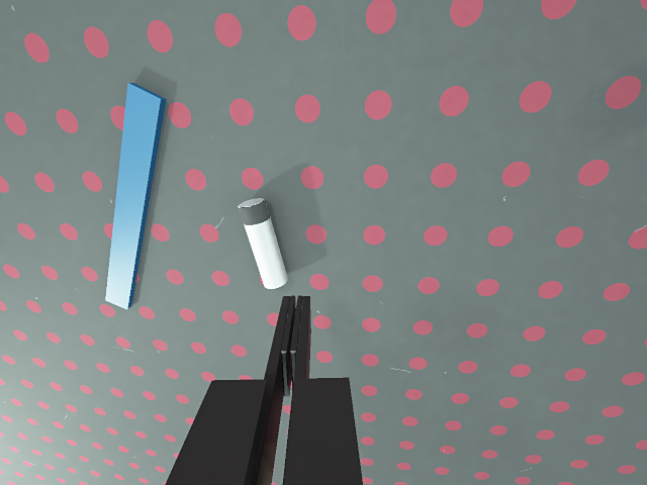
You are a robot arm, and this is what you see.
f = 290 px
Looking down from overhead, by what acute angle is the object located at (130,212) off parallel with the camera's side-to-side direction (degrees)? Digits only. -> 65
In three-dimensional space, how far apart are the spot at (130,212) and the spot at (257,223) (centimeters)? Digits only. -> 7.9
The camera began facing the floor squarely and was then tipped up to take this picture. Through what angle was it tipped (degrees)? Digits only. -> 28
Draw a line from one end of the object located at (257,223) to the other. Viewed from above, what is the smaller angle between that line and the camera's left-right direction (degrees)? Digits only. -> 79
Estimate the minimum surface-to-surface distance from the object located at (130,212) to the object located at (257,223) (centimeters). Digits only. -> 5.1
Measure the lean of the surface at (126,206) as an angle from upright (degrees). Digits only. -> 90
